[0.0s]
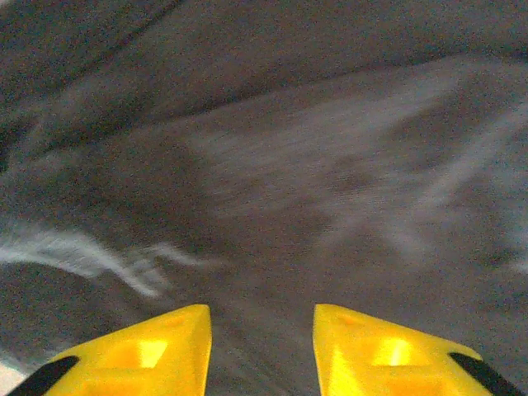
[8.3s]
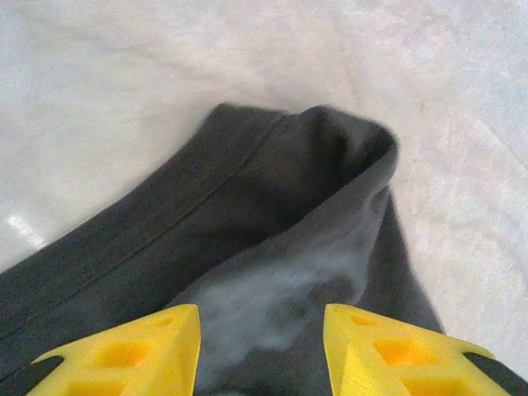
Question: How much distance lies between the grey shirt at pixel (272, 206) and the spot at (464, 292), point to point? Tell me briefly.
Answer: Roughly 14.6cm in a straight line.

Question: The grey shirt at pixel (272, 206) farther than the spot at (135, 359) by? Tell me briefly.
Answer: It's 7.9cm deeper.

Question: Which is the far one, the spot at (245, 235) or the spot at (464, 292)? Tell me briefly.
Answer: My answer is the spot at (464, 292).

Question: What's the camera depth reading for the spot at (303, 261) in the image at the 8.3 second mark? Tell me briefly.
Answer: 13.2cm or so.

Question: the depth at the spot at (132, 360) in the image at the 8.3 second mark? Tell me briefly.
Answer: 7.2cm.

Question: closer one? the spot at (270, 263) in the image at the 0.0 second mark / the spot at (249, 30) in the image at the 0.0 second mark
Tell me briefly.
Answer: The spot at (249, 30) in the image at the 0.0 second mark, it seems.

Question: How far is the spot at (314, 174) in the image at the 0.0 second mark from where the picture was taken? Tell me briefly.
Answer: The depth is 12.1cm.

